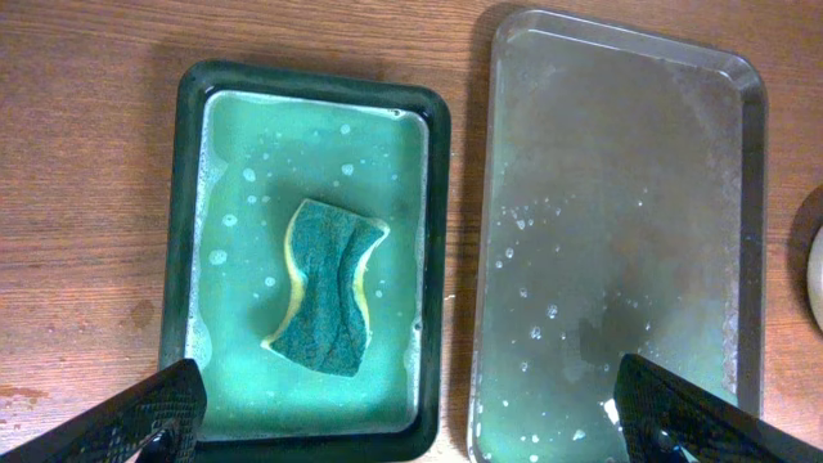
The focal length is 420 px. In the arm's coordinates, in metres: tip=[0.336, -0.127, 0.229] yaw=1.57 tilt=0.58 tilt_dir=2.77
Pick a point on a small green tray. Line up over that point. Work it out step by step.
Small green tray: pixel (435, 257)
Going straight down, the gripper lands at: (344, 300)
Offset right in the image ≈ 0.070 m
Offset up in the image ≈ 0.033 m
Image right, in the arm's axes = (cos(yaw), sin(yaw)) = (cos(1.57), sin(1.57)) = (0.001, 1.000)
Image up, in the arm's axes = (-sin(yaw), cos(yaw)) = (-1.000, 0.001)
Move = offset right × image right + offset up × image up = 0.070 × (0.001, 1.000) + 0.033 × (-1.000, 0.001) = (-0.033, 0.070) m
New position = tip + move = (0.336, -0.127) + (-0.033, 0.070) = (0.303, -0.057) m
Distance to move = √((-0.033)² + 0.070²) = 0.077 m
Lined up before the move (within 0.02 m)? 0.077 ≥ 0.02, so no
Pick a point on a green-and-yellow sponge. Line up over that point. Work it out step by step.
Green-and-yellow sponge: pixel (327, 287)
Going straight down, the gripper lands at: (344, 300)
Offset right in the image ≈ -0.013 m
Offset up in the image ≈ 0.010 m
Image right, in the arm's axes = (cos(yaw), sin(yaw)) = (cos(1.57), sin(1.57)) = (0.001, 1.000)
Image up, in the arm's axes = (-sin(yaw), cos(yaw)) = (-1.000, 0.001)
Move = offset right × image right + offset up × image up = -0.013 × (0.001, 1.000) + 0.010 × (-1.000, 0.001) = (-0.010, -0.013) m
New position = tip + move = (0.336, -0.127) + (-0.010, -0.013) = (0.326, -0.140) m
Distance to move = √((-0.010)² + (-0.013)²) = 0.016 m
Lined up before the move (within 0.02 m)? 0.016 < 0.02, so yes
